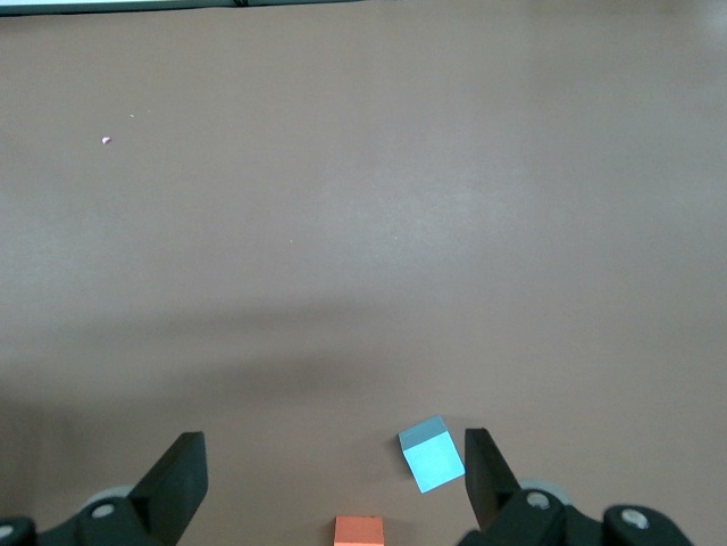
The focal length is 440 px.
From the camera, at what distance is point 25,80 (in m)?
0.555

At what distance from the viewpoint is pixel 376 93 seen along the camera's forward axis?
569 millimetres

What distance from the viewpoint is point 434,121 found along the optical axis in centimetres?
57.2

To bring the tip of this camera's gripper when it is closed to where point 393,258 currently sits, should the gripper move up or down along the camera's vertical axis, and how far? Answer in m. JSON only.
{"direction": "up", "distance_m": 0.081}

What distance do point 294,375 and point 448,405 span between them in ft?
0.685

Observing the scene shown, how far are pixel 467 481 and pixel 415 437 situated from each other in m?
0.434

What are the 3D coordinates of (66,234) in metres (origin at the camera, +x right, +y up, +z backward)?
(-0.389, 0.052, -0.565)

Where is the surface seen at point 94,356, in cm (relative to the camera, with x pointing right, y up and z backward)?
(-35.7, -10.8, -57.3)

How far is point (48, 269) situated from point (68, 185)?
0.364ft

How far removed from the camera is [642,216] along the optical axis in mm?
585

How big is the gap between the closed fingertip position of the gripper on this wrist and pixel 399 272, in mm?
424

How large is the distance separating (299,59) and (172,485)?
0.557m

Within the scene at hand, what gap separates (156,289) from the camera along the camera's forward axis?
1.877ft

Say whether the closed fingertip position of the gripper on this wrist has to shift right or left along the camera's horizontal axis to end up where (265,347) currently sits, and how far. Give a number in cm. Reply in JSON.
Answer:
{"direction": "left", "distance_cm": 12.2}

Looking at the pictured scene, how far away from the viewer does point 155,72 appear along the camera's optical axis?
56.0 centimetres

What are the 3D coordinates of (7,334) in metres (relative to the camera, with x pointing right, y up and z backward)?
(-0.469, -0.079, -0.568)

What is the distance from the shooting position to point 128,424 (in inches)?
22.76

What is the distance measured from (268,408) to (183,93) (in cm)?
42.5

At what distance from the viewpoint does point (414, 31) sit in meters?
0.567

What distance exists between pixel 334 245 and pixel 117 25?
39.3 cm

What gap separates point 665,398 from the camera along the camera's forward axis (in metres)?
0.598

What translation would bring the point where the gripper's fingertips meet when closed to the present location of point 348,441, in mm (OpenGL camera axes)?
(-13, -164, -424)
